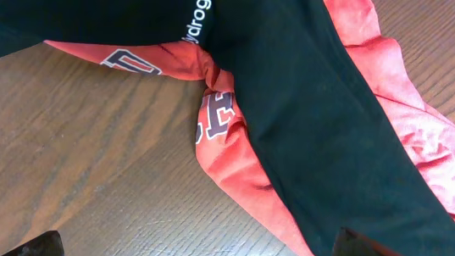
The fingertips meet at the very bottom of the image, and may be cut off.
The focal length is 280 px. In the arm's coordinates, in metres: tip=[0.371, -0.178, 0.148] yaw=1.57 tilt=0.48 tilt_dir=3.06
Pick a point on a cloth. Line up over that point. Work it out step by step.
Cloth: pixel (432, 139)
Where the gripper would land: (188, 198)
Error right in the image ≈ 0.222 m
Error up in the image ≈ 0.055 m
Image right, in the arm's axes = (cos(yaw), sin(yaw)) = (cos(1.57), sin(1.57)) = (0.001, 1.000)
Image up, in the arm's axes = (-sin(yaw), cos(yaw)) = (-1.000, 0.001)
Move = error right · image right + error up · image up = 0.222 · (0.001, 1.000) + 0.055 · (-1.000, 0.001) = (-0.055, 0.222) m
Target = tip + move = (0.371, -0.178) + (-0.055, 0.222) = (0.316, 0.044) m
Length of the move = √((-0.055)² + 0.222²) = 0.229 m
Already lined up (within 0.02 m)? 0.229 ≥ 0.02, so no
